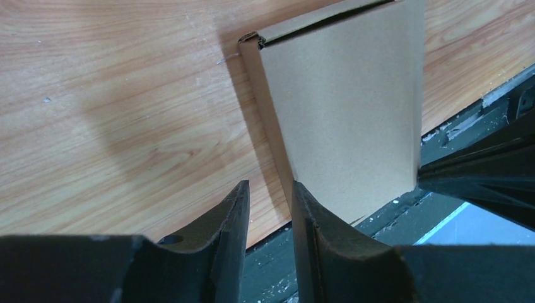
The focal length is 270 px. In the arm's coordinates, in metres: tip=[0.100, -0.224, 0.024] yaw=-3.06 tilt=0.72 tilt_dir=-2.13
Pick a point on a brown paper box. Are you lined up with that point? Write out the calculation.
Brown paper box: pixel (335, 60)
Spot straight below the gripper: (254, 173)
Offset right in the image ~ 0.028 m
Offset up in the image ~ 0.066 m
Image right, in the arm's axes = (cos(yaw), sin(yaw)) = (cos(-3.06), sin(-3.06)) = (-0.997, -0.082)
Image up, in the arm's axes = (-sin(yaw), cos(yaw)) = (0.082, -0.997)
Move = offset right * image right + offset up * image up = 0.028 * (-0.997, -0.082) + 0.066 * (0.082, -0.997) = (-0.023, -0.068) m
New position = tip + move = (0.100, -0.224) + (-0.023, -0.068) = (0.077, -0.292) m
Length of the move = sqrt((-0.023)**2 + (-0.068)**2) = 0.072 m
Lined up (within 0.02 m)? 0.072 >= 0.02, so no
